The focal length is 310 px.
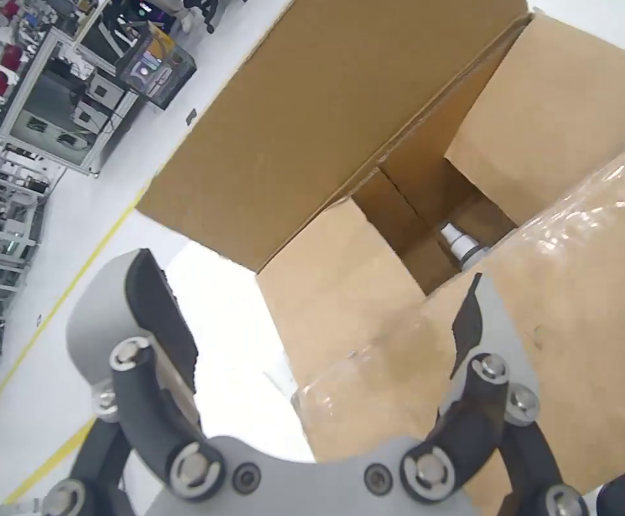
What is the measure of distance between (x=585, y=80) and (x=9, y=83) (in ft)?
13.975

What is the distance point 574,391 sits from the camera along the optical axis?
0.142 m

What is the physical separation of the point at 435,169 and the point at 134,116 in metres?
3.676

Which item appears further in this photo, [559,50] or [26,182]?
[26,182]

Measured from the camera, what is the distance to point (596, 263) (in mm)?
148

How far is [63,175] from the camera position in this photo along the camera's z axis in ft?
13.775

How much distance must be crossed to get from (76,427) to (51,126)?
271.3 cm

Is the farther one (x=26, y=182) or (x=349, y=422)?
(x=26, y=182)

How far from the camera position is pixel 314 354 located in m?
0.240

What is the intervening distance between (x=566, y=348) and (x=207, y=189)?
0.247m

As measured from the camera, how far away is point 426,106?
242mm

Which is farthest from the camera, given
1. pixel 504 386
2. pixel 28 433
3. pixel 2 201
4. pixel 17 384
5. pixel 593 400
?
pixel 2 201

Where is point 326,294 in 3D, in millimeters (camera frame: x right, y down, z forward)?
(11, 29, 248)

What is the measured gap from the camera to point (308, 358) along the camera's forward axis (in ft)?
0.793

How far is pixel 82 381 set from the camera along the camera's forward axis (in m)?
2.134

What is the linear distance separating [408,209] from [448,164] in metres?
0.056

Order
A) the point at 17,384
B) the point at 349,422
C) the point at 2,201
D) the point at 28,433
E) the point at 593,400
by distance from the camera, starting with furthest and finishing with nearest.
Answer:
the point at 2,201
the point at 17,384
the point at 28,433
the point at 349,422
the point at 593,400

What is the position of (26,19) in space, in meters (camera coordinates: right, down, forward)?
(-2.526, -2.103, 2.478)

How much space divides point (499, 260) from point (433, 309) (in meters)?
0.046

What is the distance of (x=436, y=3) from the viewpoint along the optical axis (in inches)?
7.47

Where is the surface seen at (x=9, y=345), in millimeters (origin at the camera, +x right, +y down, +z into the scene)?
(-3748, 1080, 3608)

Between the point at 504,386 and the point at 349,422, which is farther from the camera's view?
the point at 349,422

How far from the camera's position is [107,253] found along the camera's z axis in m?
2.515
